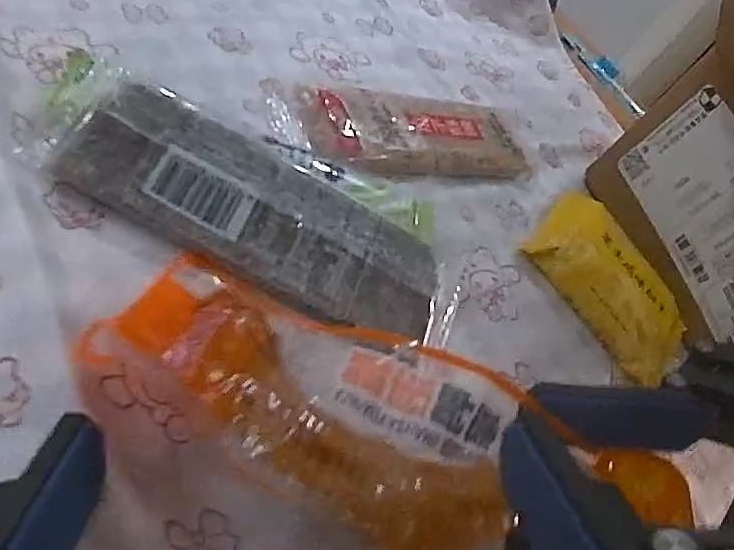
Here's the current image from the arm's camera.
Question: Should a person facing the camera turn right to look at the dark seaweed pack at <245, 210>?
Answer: Yes.

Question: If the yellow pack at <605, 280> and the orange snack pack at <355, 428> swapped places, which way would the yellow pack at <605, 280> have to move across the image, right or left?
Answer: Left.

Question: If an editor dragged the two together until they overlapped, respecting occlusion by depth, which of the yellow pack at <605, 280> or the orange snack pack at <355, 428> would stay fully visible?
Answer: The orange snack pack.

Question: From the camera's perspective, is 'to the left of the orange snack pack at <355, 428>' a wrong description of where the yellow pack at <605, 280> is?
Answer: Yes.

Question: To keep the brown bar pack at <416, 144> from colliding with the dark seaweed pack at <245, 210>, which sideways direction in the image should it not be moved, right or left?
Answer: Left.

